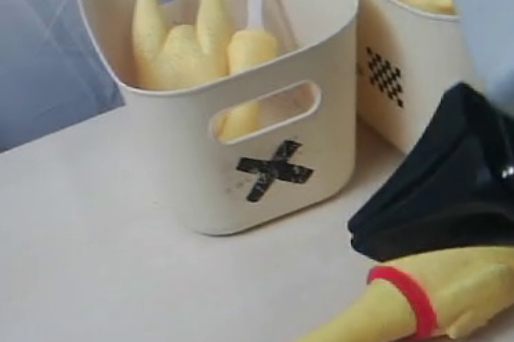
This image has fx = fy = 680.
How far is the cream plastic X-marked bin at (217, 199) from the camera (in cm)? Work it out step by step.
Physical span: about 16.3 cm
Edge pixels: (125, 101), (354, 101)
Span in the image = 354 - 125 = 229 px
Distance = focal length * physical span / span in the image = 680 * 16.3 / 229 = 48.4 cm
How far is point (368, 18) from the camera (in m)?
0.494
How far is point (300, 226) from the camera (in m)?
0.532
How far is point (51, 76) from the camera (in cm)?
82.3
